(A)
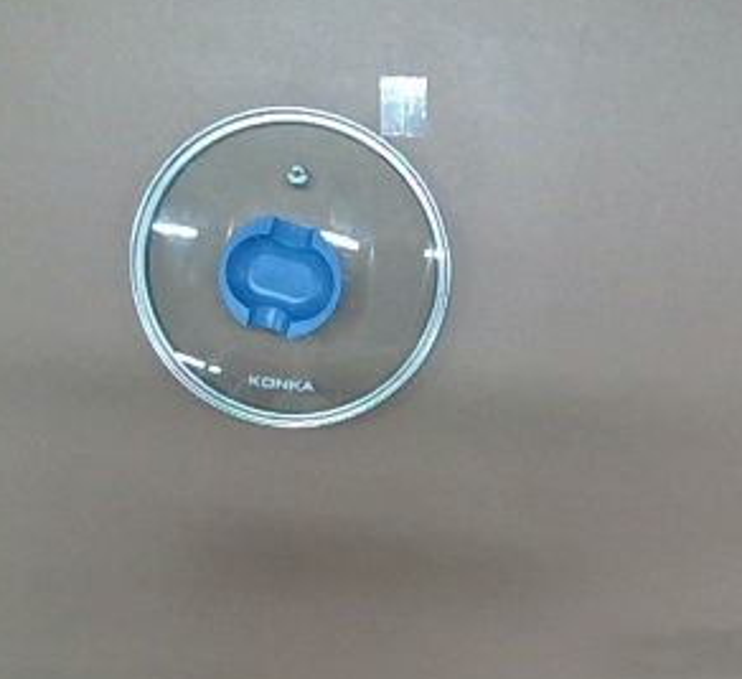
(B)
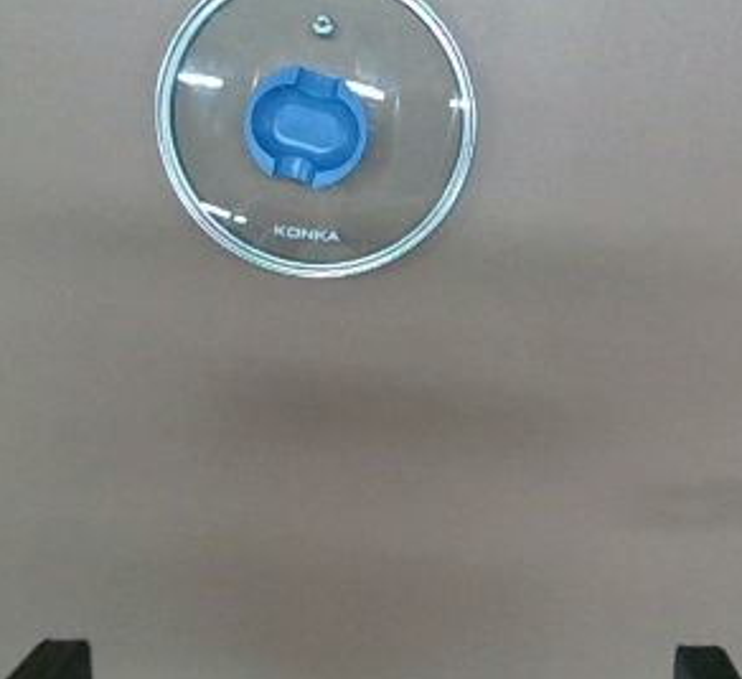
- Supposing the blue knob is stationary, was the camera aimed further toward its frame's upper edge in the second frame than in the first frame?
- No
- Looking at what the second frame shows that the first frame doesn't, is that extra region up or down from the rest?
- Down
